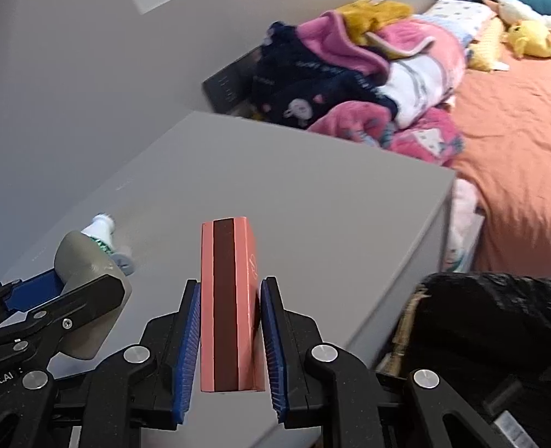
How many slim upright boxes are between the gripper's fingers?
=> Just one
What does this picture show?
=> A black gripper holds a slim reddish-pink object over a grey surface, with a pile of colourful fabric behind it and an orange cloth to the right.
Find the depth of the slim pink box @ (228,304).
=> 0.111 m
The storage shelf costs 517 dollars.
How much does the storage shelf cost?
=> The storage shelf costs 517 dollars.
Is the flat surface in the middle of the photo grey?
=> Yes, the flat surface is grey.
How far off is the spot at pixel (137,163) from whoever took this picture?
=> 0.549 m
